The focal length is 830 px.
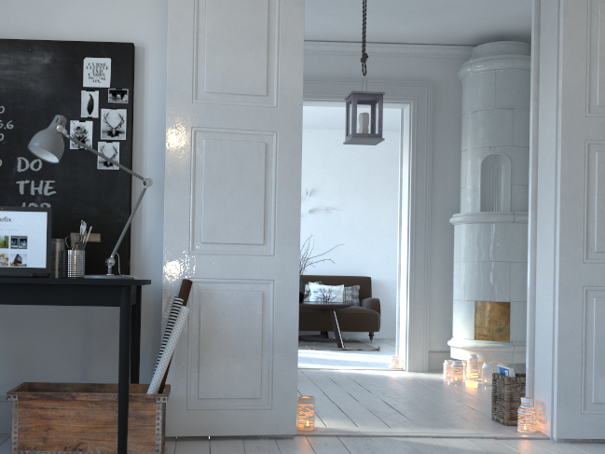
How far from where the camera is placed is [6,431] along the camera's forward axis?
3.85 meters

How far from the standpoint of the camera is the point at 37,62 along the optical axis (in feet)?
13.0

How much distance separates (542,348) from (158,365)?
2.01m

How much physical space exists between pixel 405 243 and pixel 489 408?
2357 millimetres

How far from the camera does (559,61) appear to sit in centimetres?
425

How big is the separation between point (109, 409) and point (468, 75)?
186 inches

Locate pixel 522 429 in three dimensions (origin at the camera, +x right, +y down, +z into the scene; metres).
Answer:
(1.12, 1.04, 4.29)

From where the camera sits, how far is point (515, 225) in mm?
6730

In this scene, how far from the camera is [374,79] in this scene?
732 centimetres

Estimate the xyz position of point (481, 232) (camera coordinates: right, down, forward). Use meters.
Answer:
(1.43, 0.05, 6.78)

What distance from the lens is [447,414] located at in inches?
192

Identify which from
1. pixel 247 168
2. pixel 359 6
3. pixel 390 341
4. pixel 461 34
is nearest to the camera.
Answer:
pixel 247 168

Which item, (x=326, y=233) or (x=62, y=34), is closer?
(x=62, y=34)

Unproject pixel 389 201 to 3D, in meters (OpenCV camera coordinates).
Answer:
(1.16, -0.33, 11.34)

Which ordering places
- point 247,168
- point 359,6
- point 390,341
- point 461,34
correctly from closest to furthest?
1. point 247,168
2. point 359,6
3. point 461,34
4. point 390,341

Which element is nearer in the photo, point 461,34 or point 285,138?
point 285,138

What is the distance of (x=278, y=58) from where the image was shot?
4.05m

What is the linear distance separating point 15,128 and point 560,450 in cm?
300

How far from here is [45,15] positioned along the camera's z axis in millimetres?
4025

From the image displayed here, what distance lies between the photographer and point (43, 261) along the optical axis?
3.58 m

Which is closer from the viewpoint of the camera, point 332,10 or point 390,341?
point 332,10

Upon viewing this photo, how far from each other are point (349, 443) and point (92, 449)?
124 cm

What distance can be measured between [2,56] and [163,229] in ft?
3.80
